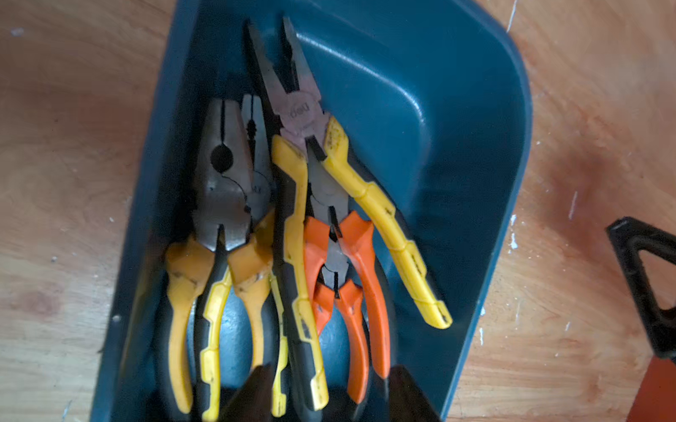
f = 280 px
1. How far into the scene is point <241, 232>, counting from the camera (inches)?
5.0in
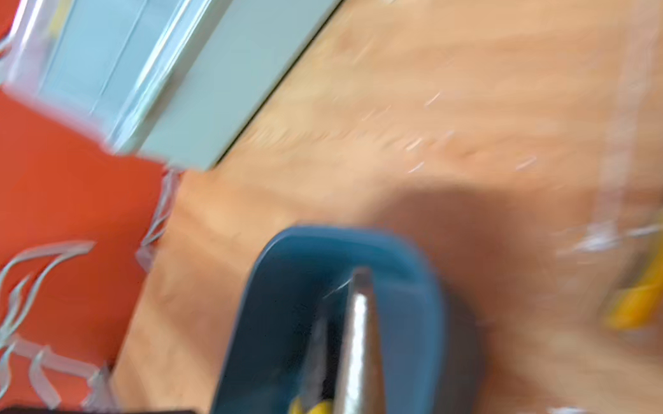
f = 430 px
2. How far into the scene is point <195, 247>, counting from the camera (inches)?
21.0in
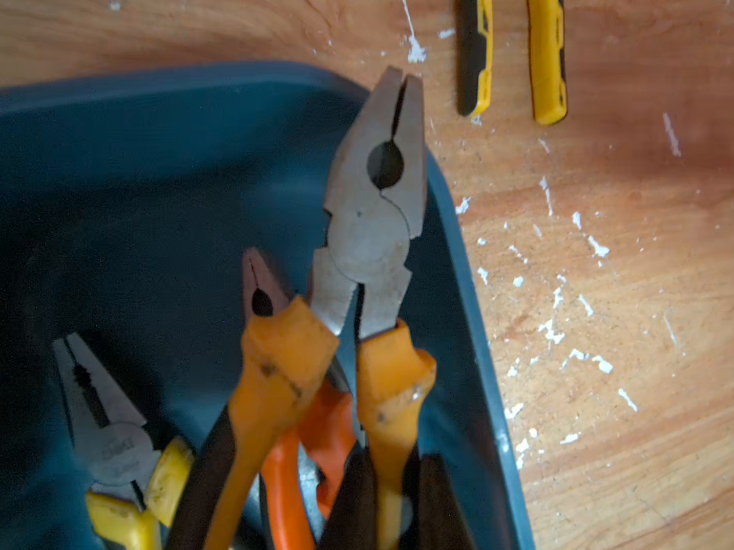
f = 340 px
3. How far into the scene is point <216, 29>, counting from the camera (inches)?
6.1in
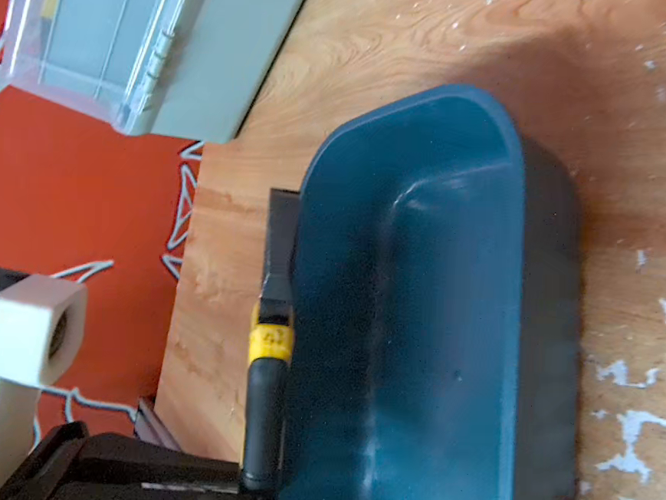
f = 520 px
4. How far into the scene is point <455, 120>, counting from the camera (inches)?
9.5in
